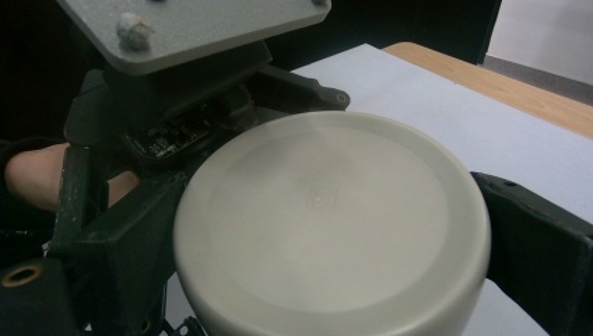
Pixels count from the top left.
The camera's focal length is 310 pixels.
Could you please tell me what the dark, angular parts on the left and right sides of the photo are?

They are the jaws of the gripper.

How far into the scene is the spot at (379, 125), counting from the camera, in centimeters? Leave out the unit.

9.0

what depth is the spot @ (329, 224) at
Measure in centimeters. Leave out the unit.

7.0

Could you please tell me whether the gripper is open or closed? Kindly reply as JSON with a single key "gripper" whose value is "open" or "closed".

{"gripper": "open"}

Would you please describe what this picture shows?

A pale, round object with a smooth, flat face sits between the dark jaws of a gripper, above a white surface with a wooden edge visible behind it.

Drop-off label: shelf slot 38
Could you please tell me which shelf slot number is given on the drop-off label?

The drop-off label gives shelf slot 38.

